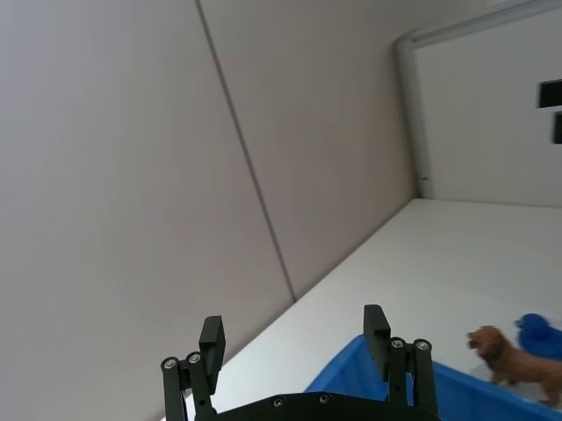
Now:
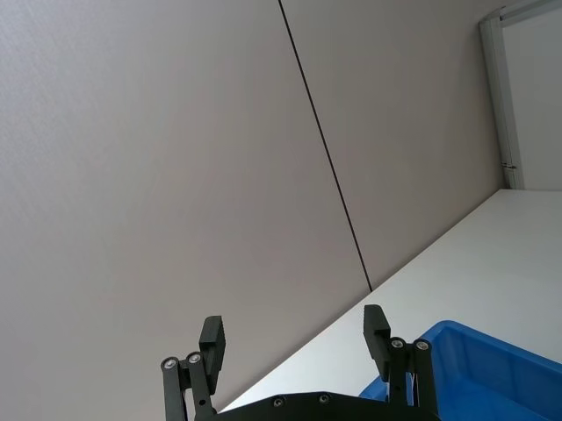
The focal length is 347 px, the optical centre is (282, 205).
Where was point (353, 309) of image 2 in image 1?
[277, 320]
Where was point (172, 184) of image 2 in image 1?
[70, 192]
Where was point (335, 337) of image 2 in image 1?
[257, 351]
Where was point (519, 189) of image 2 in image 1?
[432, 199]
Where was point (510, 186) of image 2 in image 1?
[422, 195]
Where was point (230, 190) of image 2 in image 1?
[141, 199]
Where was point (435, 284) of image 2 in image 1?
[355, 291]
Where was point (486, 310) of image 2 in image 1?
[401, 316]
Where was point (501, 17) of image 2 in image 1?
[414, 39]
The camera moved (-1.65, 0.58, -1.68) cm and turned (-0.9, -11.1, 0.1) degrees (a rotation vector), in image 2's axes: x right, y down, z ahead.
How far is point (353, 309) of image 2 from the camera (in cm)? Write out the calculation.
Same point in image 1: (277, 320)
Lens distortion: small
Corrected for the turn = (277, 320) rotated by (0.9, 11.1, -0.1) degrees = (345, 316)
Shift in x = 345 - 353 = -8 px, too small to triangulate
Depth by eye ~ 54.1 cm
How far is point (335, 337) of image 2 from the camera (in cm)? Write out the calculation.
Same point in image 1: (257, 351)
Lens distortion: small
Corrected for the turn = (257, 351) rotated by (0.9, 11.1, -0.1) degrees = (325, 345)
Shift in x = 325 - 335 = -10 px
Pixels from centre = 325 - 282 = 43 px
Depth = (focal length * move right - pixels from centre * move ahead) / shift = (347 * (-1.65) - 43 * (-1.68)) / (-10) = (-572.55 - (-72.24)) / (-10) = -500.31 / (-10) = 50.0 cm
